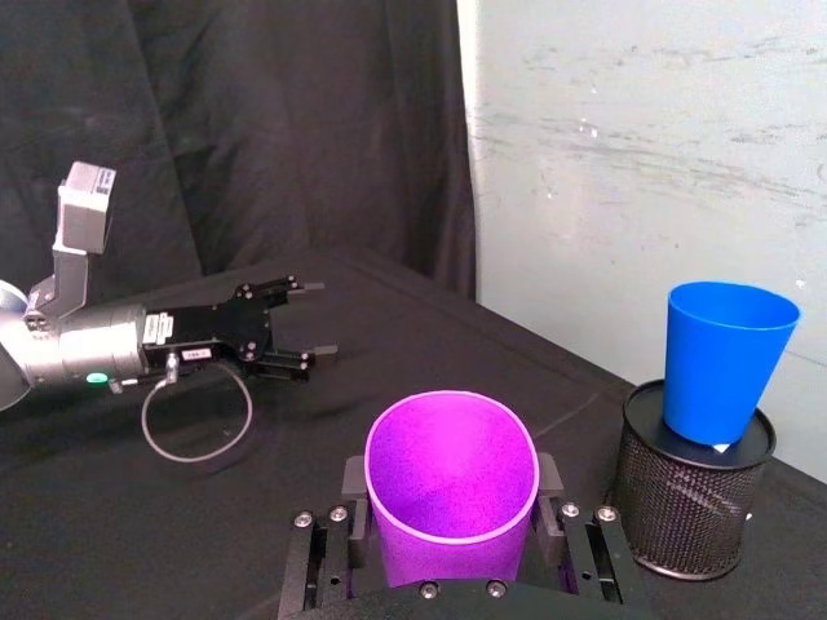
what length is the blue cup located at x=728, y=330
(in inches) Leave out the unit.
3.6
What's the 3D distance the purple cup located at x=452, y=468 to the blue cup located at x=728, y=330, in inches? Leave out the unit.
6.6
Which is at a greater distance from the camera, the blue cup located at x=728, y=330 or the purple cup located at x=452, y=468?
blue cup
